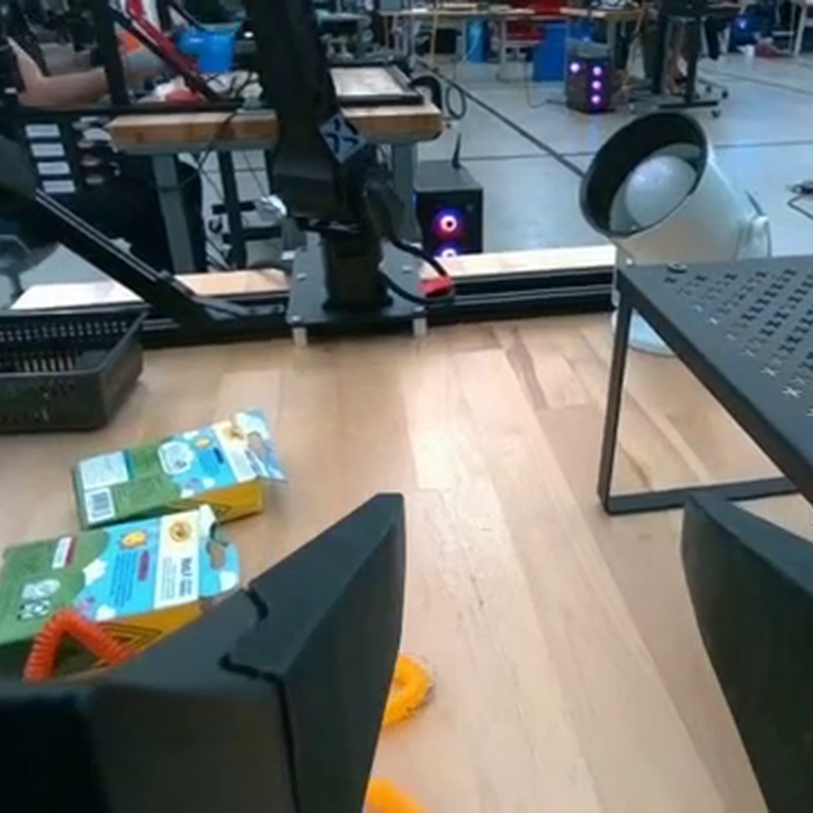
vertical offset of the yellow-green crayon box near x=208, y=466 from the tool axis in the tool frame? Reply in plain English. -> Move 5.3 inches down.
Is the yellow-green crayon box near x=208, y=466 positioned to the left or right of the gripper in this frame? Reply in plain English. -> From what I can see, left.
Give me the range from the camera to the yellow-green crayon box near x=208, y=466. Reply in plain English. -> Its depth is about 17.4 inches.
